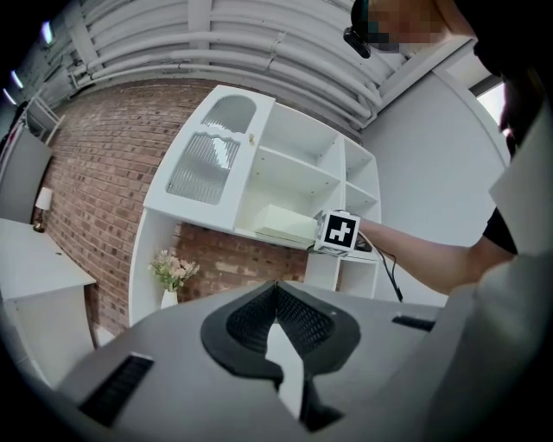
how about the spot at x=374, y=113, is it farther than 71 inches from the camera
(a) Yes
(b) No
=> (b)
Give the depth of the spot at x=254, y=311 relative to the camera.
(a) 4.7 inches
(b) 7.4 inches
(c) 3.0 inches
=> (c)
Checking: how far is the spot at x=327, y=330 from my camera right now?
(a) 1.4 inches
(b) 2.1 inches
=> (b)
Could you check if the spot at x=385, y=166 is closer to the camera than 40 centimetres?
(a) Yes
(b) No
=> (b)
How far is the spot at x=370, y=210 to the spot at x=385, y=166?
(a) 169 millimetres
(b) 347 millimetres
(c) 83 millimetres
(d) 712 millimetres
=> (d)
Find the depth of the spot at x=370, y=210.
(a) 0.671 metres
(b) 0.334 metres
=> (a)
